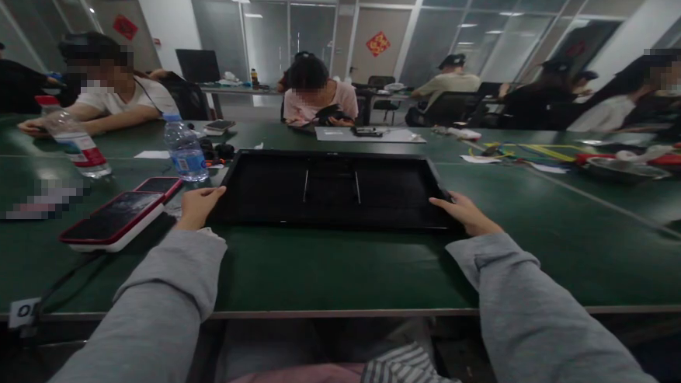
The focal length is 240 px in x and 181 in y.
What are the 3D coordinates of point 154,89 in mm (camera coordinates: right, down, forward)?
(-976, -696, 1232)

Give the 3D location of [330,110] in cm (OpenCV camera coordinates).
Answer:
(-6.8, -57.0, 139.3)

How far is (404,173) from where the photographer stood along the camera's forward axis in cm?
61.0

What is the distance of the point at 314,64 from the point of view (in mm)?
1141

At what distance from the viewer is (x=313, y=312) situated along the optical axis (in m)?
0.273

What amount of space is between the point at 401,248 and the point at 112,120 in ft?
4.529

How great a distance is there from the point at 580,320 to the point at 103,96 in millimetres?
1914

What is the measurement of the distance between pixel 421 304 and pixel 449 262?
0.115 metres

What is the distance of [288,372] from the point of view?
326 mm

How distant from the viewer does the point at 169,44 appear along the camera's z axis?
4.843 meters

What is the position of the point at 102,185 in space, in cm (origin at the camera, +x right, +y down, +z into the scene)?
(-62.0, -2.1, 55.8)

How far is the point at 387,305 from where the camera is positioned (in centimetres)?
30.2

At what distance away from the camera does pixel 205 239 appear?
325mm

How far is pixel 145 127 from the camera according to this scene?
110.1 cm

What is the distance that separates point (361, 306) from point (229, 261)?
7.98 inches

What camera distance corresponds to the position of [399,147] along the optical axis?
42.82 inches

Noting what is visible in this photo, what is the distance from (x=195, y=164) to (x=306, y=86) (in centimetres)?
80.7
